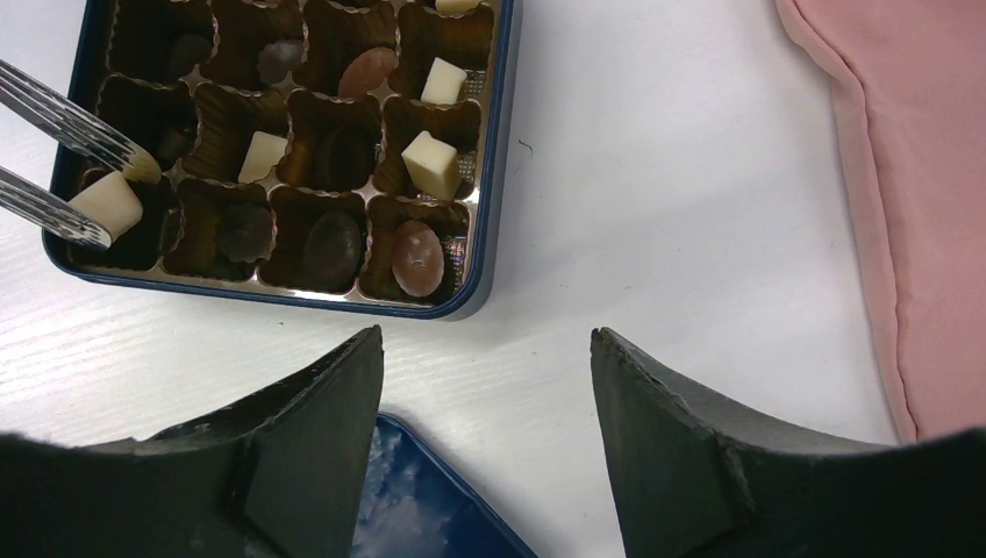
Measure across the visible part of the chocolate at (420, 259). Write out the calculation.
Real span: about 2.3 cm
Endpoints: (392, 259), (443, 259)
Apparent span = 443 - 392 = 51 px
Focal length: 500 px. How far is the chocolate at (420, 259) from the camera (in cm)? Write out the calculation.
Depth = focal length * real span / apparent span = 500 * 2.3 / 51 = 22.5 cm
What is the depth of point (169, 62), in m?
0.25
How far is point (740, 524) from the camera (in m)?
0.06
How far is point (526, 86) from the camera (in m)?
0.26
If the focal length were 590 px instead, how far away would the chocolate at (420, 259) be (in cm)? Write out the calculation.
Depth = focal length * real span / apparent span = 590 * 2.3 / 51 = 26.6 cm
